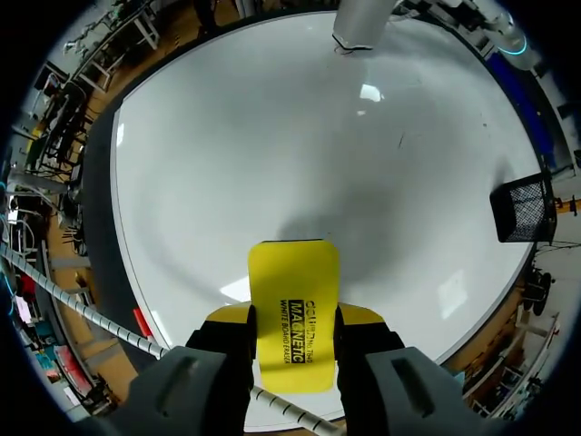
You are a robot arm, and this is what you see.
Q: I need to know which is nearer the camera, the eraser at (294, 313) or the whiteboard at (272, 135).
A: The eraser.
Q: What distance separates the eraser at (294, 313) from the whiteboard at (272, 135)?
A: Roughly 15.2 centimetres.
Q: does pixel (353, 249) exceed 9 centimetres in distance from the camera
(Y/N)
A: Y.
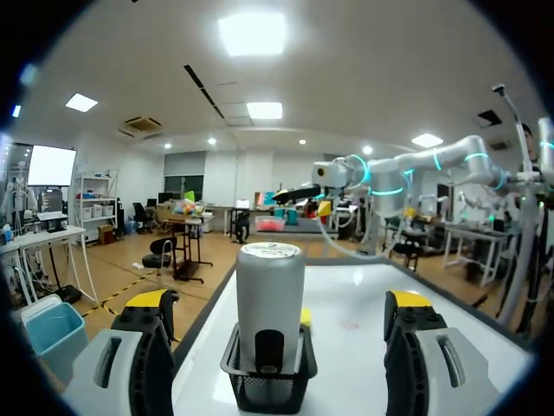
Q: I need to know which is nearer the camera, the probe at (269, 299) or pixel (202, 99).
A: The probe at (269, 299).
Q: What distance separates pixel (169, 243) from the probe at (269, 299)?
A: Roughly 161.5 centimetres.
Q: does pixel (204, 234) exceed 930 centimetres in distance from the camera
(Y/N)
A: N.
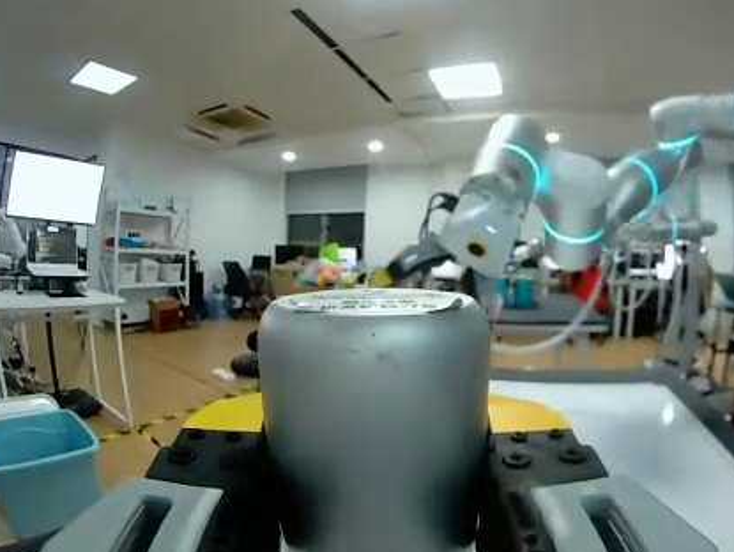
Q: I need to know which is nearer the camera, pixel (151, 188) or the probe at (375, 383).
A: The probe at (375, 383).
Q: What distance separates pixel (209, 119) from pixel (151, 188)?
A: Roughly 127.8 centimetres.
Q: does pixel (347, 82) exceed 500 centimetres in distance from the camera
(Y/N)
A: N.
